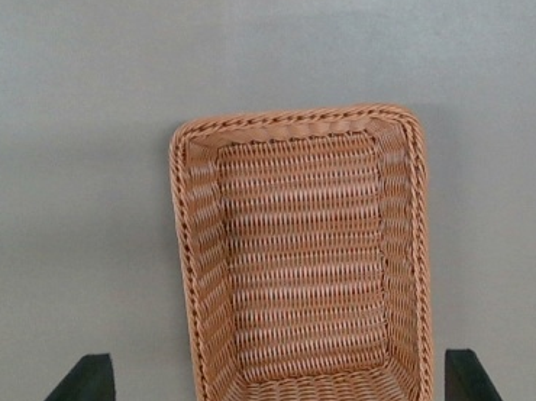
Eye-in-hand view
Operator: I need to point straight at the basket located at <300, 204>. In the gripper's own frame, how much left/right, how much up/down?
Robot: left: 3 mm; down: 42 mm
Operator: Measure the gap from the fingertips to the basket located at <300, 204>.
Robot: 438 mm
